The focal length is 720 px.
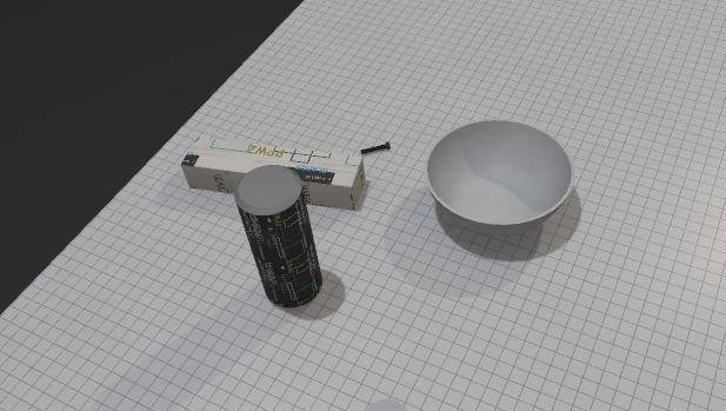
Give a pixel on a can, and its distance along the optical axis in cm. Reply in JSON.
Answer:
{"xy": [279, 234], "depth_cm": 56.5}

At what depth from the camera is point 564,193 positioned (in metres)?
0.66

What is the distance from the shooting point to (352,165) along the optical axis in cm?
70.9

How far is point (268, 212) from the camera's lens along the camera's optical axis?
54.6 cm

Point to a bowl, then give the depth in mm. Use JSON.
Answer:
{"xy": [499, 174], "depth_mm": 725}

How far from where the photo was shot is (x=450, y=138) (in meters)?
0.71

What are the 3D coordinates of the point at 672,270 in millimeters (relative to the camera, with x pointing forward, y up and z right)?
(636, -57, 275)

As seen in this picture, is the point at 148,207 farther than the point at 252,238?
Yes

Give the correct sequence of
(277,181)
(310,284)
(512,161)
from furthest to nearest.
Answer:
(512,161)
(310,284)
(277,181)

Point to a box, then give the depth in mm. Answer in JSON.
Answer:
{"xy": [313, 167], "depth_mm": 711}

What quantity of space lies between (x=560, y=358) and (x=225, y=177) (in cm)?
36.5

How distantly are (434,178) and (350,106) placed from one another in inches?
6.89

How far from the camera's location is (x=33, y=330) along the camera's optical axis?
25.70 inches

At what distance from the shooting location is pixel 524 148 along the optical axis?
71.6cm

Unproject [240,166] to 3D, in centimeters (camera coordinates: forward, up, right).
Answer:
(72.1, 3.8, -12.1)

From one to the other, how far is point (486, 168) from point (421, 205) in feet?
0.25

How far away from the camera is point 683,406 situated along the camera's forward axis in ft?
1.81

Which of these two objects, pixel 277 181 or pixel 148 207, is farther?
pixel 148 207

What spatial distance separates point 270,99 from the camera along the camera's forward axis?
843 millimetres

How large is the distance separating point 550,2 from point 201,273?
56.2cm
